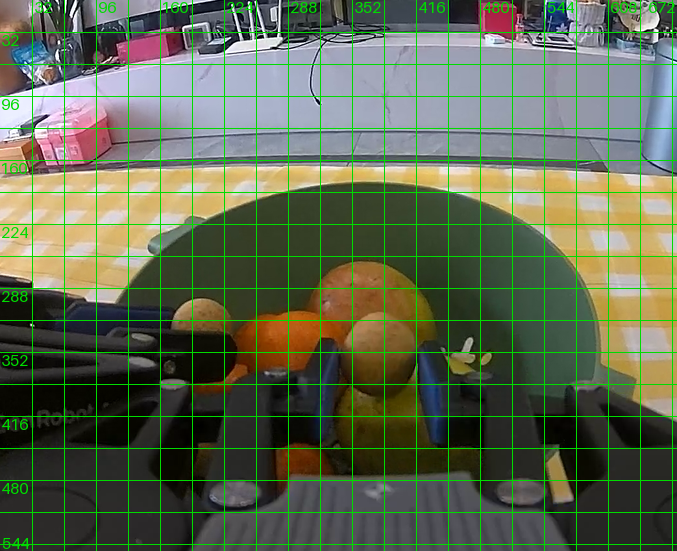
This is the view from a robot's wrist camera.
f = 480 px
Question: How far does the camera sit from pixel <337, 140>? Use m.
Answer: ~1.588 metres

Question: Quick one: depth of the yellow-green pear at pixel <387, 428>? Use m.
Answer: ~0.165 metres

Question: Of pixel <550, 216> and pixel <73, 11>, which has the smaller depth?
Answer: pixel <550, 216>

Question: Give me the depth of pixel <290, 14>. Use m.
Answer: ~1.642 metres

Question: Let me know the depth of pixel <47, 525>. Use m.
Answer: ~0.047 metres

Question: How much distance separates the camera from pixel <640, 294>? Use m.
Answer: ~0.279 metres

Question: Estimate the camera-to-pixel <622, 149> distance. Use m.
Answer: ~1.388 metres

